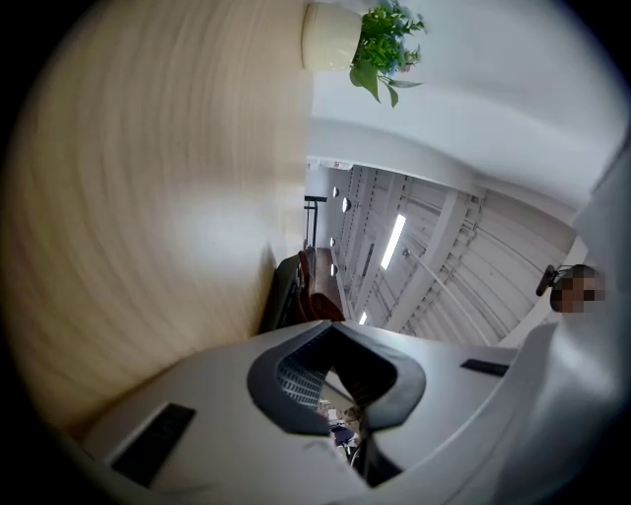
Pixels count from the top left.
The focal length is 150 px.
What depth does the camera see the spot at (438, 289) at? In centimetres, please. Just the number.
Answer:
218.7
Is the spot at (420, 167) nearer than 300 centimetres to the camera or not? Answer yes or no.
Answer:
Yes
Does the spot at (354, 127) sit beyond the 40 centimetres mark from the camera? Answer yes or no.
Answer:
Yes
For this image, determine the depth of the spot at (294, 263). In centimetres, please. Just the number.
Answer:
16.0
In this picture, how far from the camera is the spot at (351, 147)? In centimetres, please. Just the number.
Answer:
103.5
